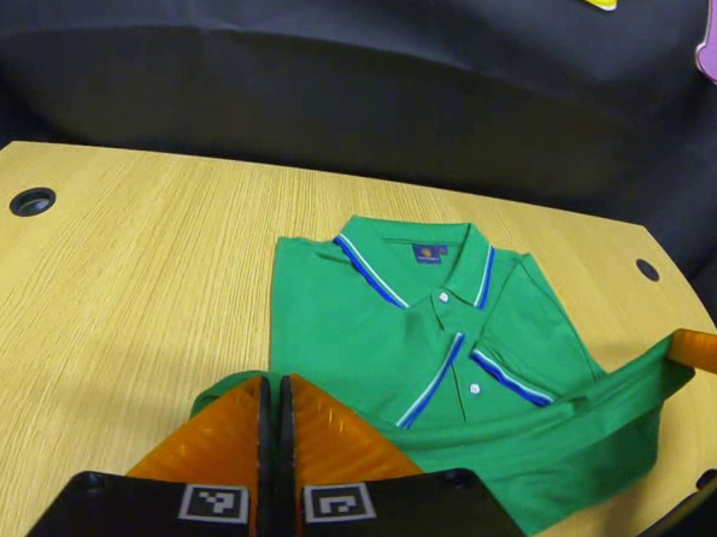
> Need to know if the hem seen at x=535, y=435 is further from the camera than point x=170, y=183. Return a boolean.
false
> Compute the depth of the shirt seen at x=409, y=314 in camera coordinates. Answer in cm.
about 30.2 centimeters
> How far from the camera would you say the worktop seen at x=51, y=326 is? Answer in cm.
about 20.4 centimeters
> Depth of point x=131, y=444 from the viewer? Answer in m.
about 0.172 meters
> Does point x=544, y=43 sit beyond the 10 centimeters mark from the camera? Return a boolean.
true
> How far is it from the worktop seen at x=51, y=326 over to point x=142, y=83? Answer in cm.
about 31.8 centimeters
